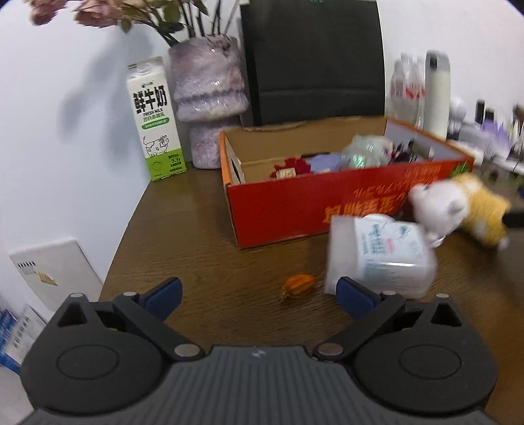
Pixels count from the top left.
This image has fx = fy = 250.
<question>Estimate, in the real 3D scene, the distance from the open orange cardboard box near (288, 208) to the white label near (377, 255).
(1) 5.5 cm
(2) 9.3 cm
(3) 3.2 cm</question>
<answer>2</answer>
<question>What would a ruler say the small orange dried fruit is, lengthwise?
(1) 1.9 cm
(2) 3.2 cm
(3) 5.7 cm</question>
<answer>2</answer>
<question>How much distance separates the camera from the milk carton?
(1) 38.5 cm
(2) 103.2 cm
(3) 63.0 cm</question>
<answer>1</answer>
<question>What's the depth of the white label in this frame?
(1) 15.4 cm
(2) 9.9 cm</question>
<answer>1</answer>
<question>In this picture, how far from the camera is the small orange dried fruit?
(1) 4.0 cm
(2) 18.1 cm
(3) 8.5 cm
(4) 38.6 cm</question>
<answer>2</answer>
